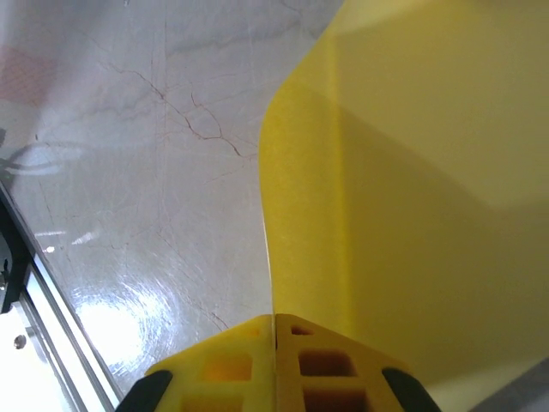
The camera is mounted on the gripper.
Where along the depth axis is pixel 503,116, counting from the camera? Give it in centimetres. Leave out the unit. 7.8
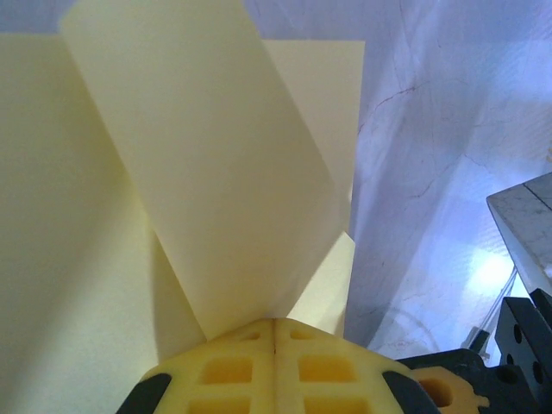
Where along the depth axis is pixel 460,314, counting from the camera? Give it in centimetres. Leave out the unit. 30.0
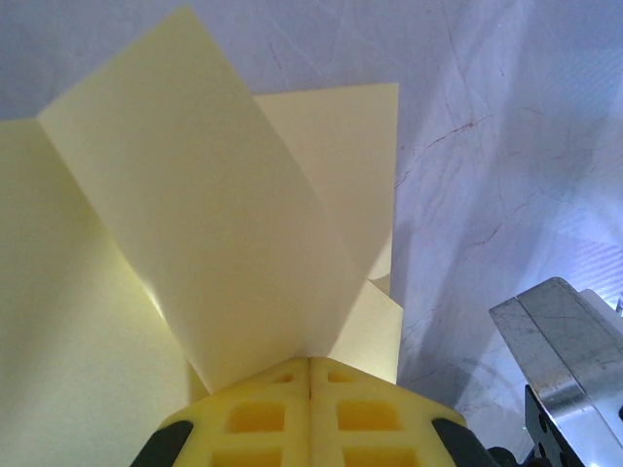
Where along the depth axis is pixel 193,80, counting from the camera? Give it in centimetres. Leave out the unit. 5.8
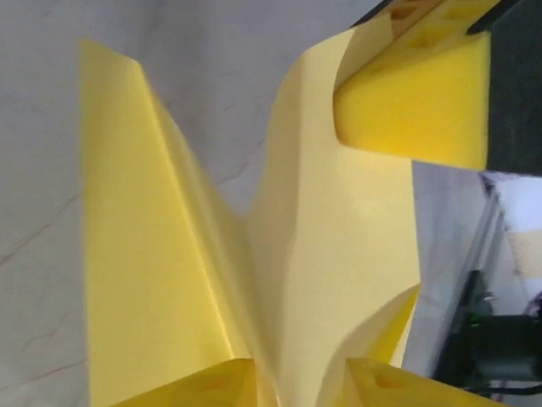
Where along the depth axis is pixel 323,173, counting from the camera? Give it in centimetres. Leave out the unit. 11.7
